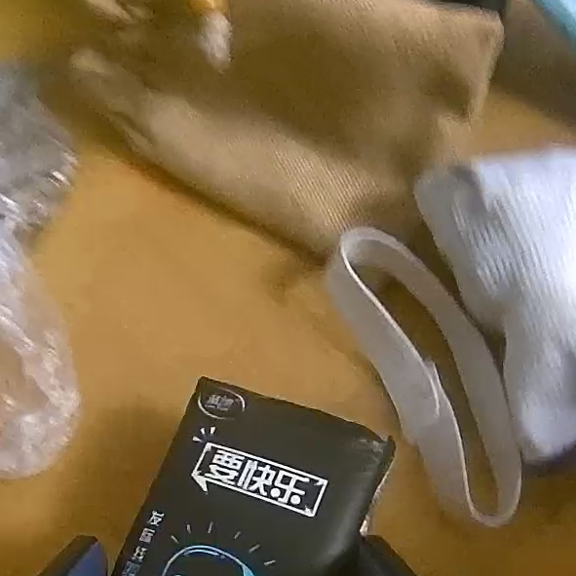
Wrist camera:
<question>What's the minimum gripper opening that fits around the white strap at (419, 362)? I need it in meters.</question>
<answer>0.030 m</answer>
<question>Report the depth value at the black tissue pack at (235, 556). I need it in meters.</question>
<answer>0.141 m</answer>
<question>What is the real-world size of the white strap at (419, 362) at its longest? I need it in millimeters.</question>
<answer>88 mm</answer>
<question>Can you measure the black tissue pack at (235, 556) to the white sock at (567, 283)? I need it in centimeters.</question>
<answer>10.3 cm</answer>
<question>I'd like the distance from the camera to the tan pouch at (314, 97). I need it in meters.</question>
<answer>0.196 m</answer>
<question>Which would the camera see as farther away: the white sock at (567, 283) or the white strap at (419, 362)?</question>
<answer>the white strap</answer>
